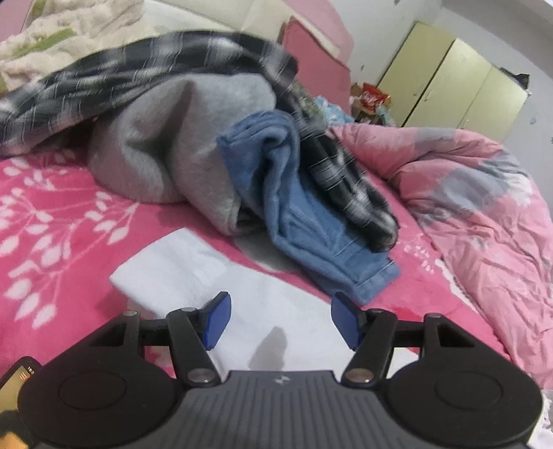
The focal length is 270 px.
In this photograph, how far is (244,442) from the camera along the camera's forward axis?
0.04 metres

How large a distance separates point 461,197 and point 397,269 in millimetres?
445

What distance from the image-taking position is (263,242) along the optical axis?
268 mm

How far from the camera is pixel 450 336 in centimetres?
7.4

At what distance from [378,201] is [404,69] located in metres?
2.05

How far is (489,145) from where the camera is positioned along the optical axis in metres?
0.59

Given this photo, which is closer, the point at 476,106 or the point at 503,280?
the point at 503,280

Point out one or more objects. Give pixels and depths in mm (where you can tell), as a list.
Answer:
- phone (11, 402)
- white garment (193, 273)
- cream fleece blanket (63, 29)
- grey sweatshirt (178, 133): 214 mm
- pink bed sheet (52, 219): 151 mm
- dark plaid shirt (128, 75): 186 mm

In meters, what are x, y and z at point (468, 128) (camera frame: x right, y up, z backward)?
(1.460, 0.749, -1.557)

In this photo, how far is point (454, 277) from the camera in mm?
500

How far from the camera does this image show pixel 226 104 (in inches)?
7.96

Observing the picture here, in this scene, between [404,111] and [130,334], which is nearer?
[130,334]

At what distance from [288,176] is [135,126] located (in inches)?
5.46

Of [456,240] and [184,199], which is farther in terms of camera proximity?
[456,240]

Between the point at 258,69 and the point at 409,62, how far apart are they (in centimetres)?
216.9

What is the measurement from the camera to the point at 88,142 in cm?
22.8

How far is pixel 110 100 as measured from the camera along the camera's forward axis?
17.7 centimetres

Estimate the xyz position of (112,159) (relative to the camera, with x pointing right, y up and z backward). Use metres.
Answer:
(-0.145, 0.058, -0.200)
